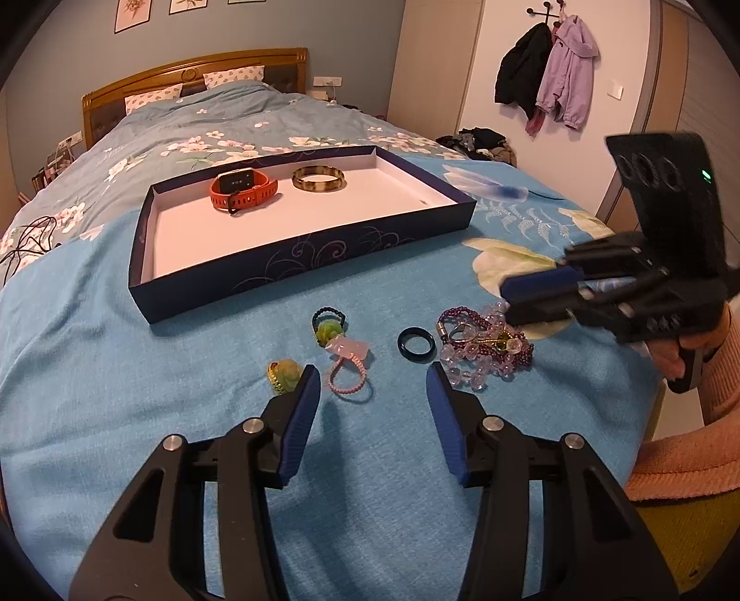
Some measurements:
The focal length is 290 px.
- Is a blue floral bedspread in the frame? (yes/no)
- yes
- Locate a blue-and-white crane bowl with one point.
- I don't see the blue-and-white crane bowl anywhere in the frame.
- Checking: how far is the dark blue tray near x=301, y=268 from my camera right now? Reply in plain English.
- Approximately 19.2 centimeters.
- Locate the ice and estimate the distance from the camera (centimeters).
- I can't see the ice here.
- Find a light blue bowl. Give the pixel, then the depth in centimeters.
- This photo doesn't show any light blue bowl.
